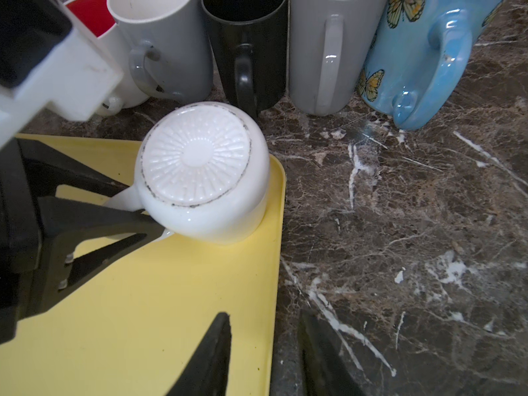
Held up as a printed transparency and seen from its reverse side, which side of the big grey mug at <332, 26> would the blue mug at <428, 32> be on, right or left? Left
Which side of the big grey mug at <332, 26> would I tap, left or right as seen in the image, to move it farther from the handle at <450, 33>? Right
Which side of the black mug at <246, 25>, left or right from the camera's view, can a gripper come in from sideways with no risk of bumping the handle? Left
To put the blue mug at <428, 32> at the image centre by turning the camera, should the camera turn left or right? Right
